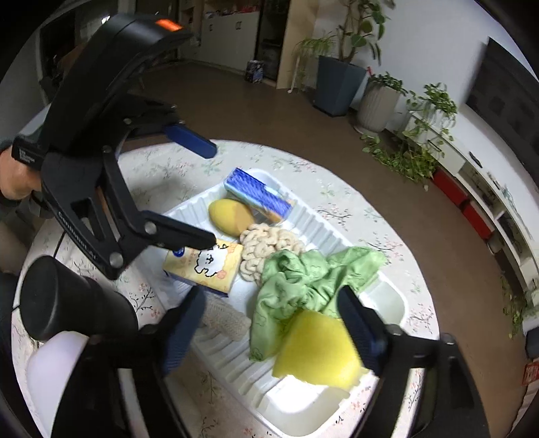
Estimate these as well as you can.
Camera-frame coordinates of the grey knitted roll (x right, y down, z forward), in m?
(-0.042, 0.079, 0.174)

